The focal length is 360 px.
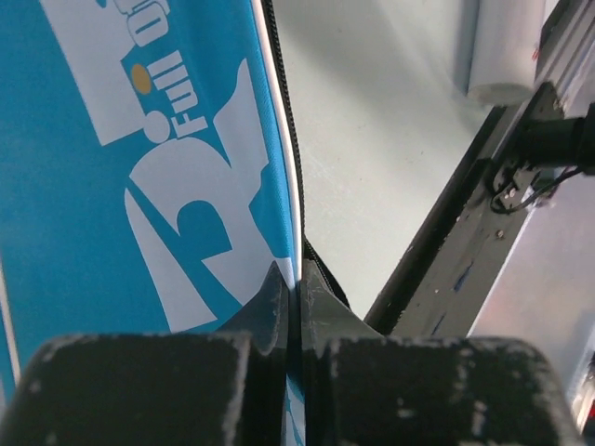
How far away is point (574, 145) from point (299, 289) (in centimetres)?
46.5

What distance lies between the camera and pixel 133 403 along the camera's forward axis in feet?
0.103

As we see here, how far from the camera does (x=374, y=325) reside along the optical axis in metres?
0.382

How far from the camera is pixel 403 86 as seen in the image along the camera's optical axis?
1.224 feet

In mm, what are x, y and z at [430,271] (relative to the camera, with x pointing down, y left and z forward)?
(52, -149, 414)

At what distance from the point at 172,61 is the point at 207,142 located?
4.4 centimetres

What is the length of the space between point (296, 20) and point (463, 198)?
0.282 m

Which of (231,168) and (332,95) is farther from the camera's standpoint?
(332,95)

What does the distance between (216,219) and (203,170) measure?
0.081ft

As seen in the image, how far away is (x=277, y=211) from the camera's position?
0.456 ft

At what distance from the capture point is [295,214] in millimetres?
136

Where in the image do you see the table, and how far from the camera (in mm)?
[372, 140], 356 mm

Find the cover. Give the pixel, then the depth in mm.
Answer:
(112, 204), 206 mm

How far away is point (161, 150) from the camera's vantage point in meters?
0.185

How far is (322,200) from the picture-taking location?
12.98 inches

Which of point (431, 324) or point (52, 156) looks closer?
point (52, 156)

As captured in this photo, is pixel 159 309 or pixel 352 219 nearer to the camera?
pixel 159 309

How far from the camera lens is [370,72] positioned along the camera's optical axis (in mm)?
348

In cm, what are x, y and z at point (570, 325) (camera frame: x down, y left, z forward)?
(17.3, -46.9, 62.5)
